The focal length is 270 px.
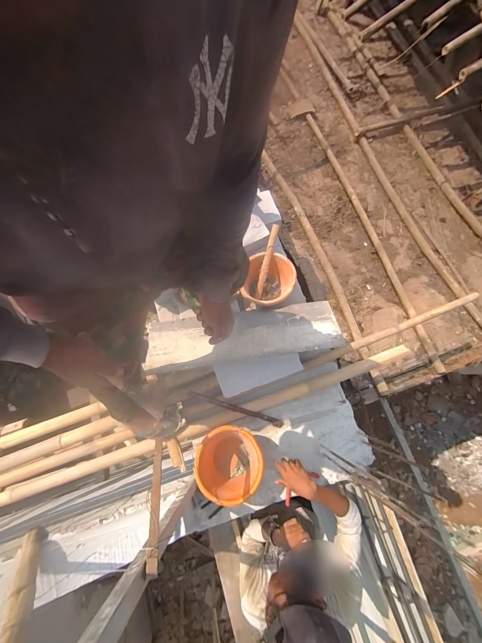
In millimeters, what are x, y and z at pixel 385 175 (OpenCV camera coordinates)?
(1168, -1177, 2174)

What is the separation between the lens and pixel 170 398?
1144 mm

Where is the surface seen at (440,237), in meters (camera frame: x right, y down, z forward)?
(1.526, -0.638, 2.057)

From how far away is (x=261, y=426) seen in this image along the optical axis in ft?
3.954

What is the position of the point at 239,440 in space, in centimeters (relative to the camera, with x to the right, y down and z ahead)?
(-0.8, 51.7, 117.5)

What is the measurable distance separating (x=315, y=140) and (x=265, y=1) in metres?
2.602

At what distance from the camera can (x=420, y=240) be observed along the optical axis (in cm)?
202.1

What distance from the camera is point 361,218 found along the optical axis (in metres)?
2.080

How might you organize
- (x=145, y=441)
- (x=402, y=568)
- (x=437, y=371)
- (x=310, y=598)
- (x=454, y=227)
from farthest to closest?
1. (x=145, y=441)
2. (x=454, y=227)
3. (x=437, y=371)
4. (x=402, y=568)
5. (x=310, y=598)

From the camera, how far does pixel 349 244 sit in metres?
2.068

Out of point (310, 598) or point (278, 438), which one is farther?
point (278, 438)

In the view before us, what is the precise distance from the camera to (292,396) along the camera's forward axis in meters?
1.190

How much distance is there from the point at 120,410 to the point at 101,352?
0.623m

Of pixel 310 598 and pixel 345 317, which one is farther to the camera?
pixel 345 317

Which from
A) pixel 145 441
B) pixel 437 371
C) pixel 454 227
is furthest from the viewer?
pixel 145 441

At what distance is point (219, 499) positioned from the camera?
0.965 metres

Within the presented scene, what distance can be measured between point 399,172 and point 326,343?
206.4 cm

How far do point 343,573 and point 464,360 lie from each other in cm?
150.0

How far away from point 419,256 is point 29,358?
7.763ft

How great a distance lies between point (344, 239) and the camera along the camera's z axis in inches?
81.11

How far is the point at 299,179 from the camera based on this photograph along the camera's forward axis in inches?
88.15

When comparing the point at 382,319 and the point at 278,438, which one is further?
the point at 382,319

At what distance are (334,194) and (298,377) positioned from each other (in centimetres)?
170.5
